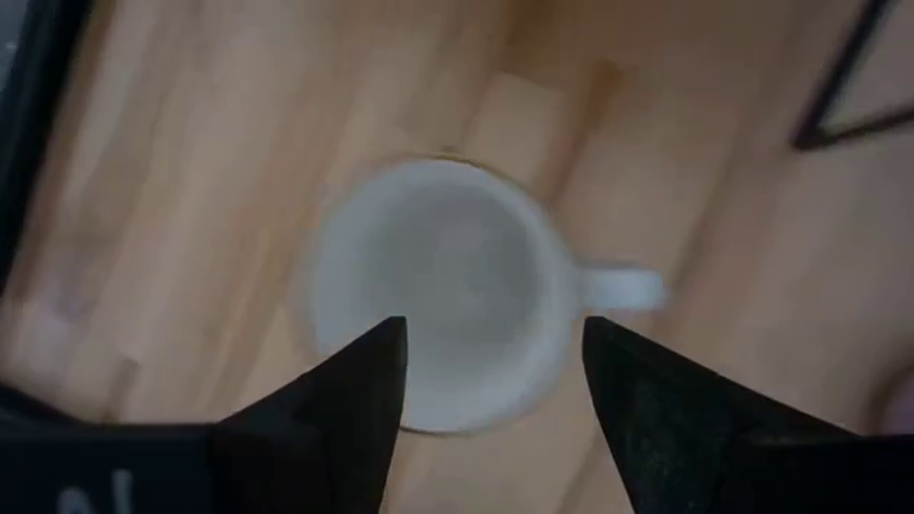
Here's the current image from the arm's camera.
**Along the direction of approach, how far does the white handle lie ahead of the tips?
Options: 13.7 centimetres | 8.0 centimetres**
13.7 centimetres

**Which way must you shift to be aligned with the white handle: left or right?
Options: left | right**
right

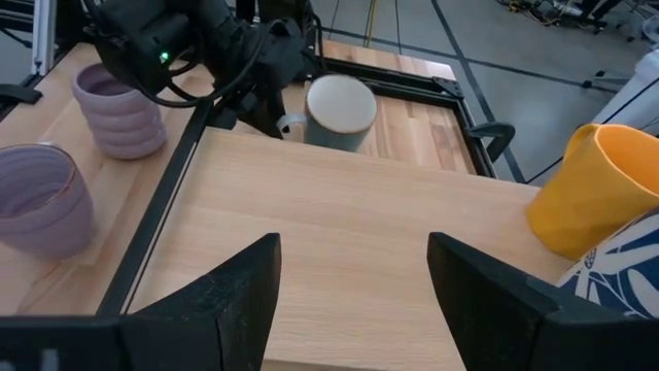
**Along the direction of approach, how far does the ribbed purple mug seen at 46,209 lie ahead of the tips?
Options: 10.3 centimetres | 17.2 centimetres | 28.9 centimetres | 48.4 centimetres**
17.2 centimetres

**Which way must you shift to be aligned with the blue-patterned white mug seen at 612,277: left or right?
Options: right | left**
right

